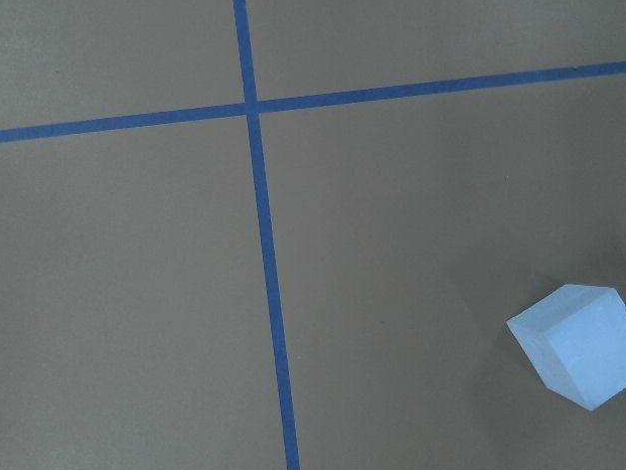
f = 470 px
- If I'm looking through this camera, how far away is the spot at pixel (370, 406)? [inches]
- 14.8 in
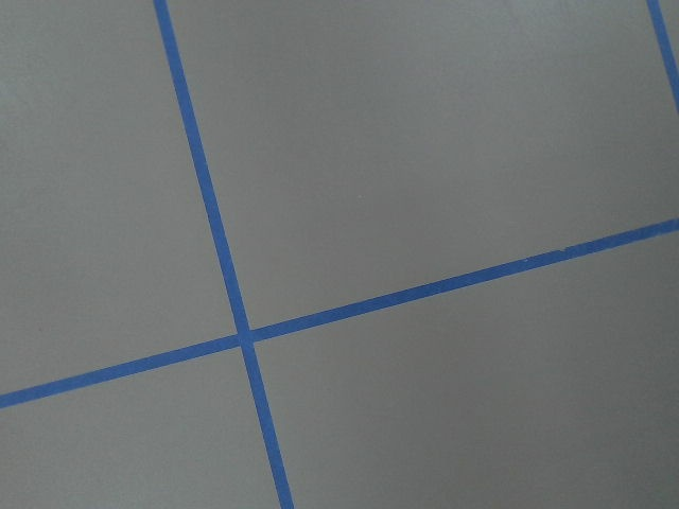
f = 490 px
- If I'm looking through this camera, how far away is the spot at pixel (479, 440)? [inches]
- 15.8 in
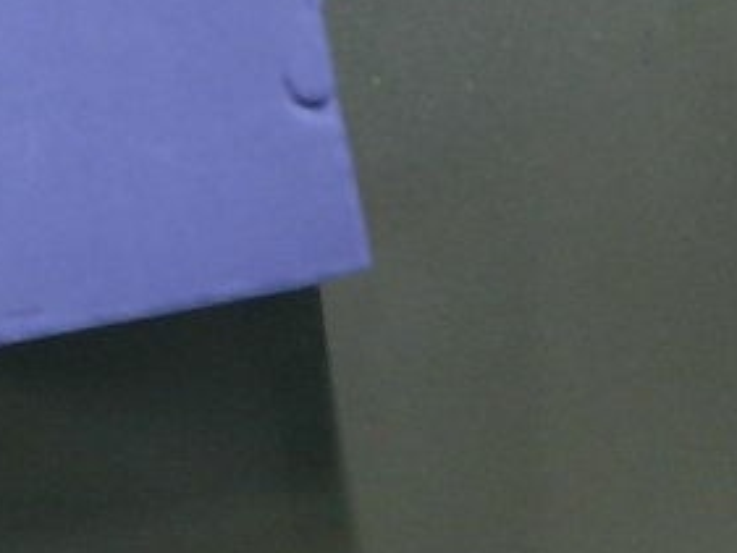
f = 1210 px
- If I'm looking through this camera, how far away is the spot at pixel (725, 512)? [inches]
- 7.4 in
